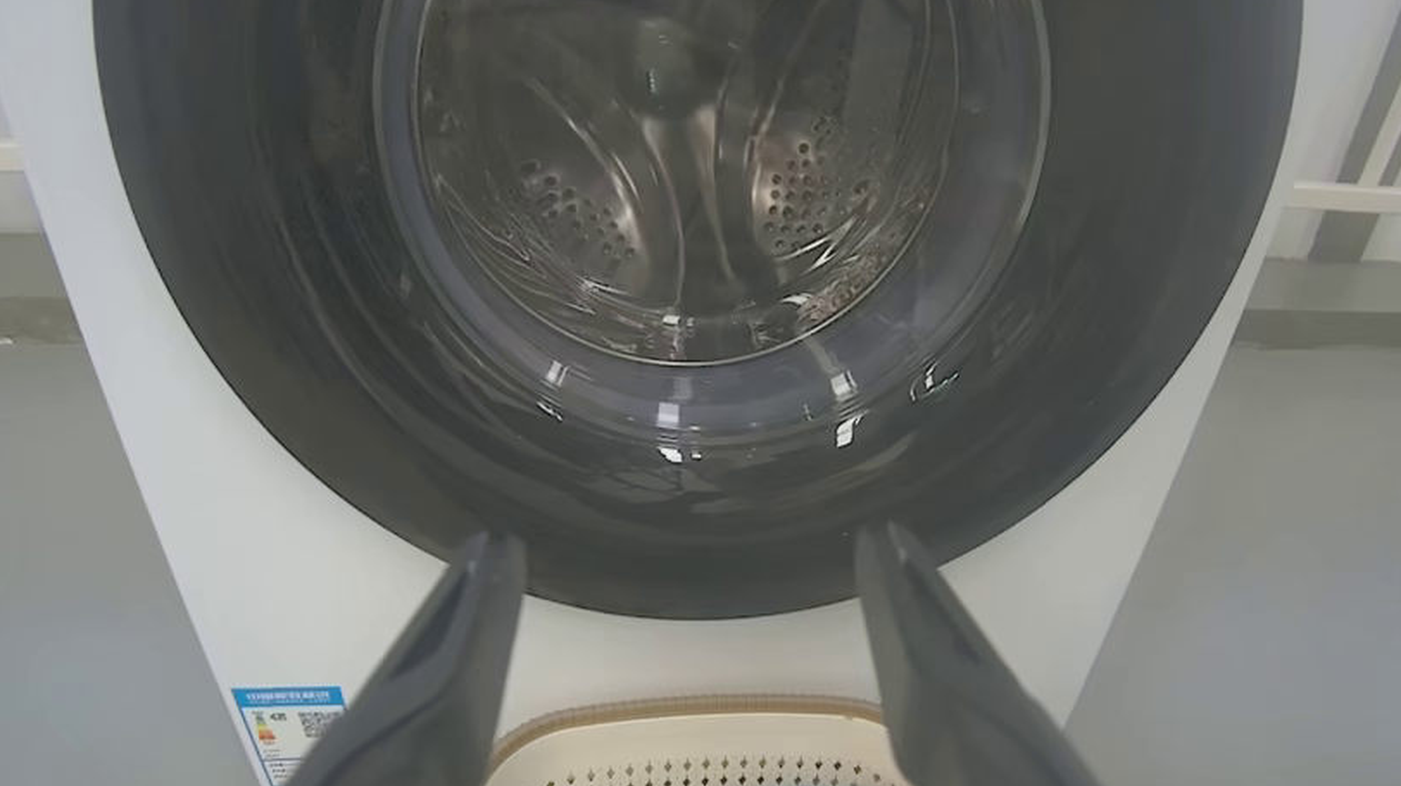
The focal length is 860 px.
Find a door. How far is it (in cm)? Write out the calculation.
Location: (232, 231)
Endpoints: (133, 209), (1262, 209)
Apparent span = 1262 - 133 = 1129 px
True span: about 47.7 cm
Distance = focal length * true span / apparent span = 860 * 47.7 / 1129 = 36.3 cm
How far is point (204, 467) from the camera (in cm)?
43.2
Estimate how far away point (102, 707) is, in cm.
65.7
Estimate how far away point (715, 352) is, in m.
0.474
